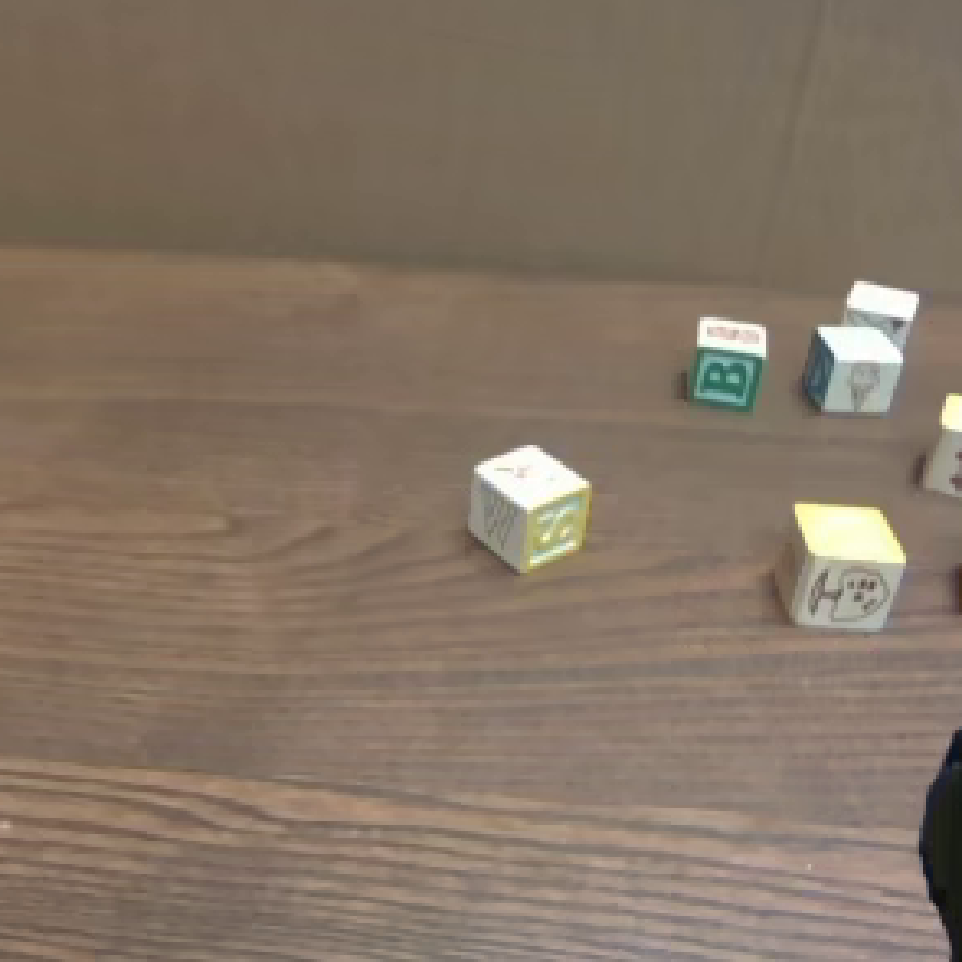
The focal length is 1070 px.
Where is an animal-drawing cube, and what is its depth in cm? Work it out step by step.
Pixel: (839, 567)
Opposite edges: (836, 626), (845, 508)
Span in pixels = sqrt((845 - 836)**2 + (626 - 508)**2) = 118 px
True span ~ 4.0 cm
Depth = focal length * true span / span in pixels = 1070 * 4.0 / 118 = 36.3 cm
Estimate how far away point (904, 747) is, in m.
0.315
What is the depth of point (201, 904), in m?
0.267
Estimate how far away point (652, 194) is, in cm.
59.7
